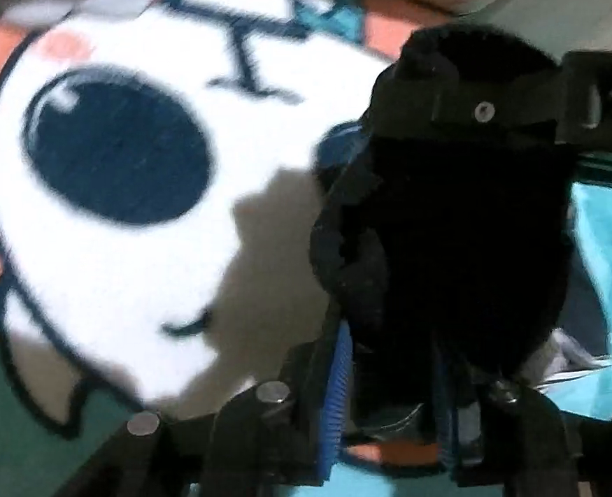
line length the dark pants seen at [448, 231] to point [597, 45]: 55.2 centimeters
closest to lens, the cartoon blanket seen at [41, 286] or the dark pants seen at [448, 231]: The dark pants
point [171, 109] depth (from camera): 21.3 centimeters
distance camera to point [140, 149]: 19.9 centimeters
point [169, 52] distance from viewpoint: 22.2 centimeters
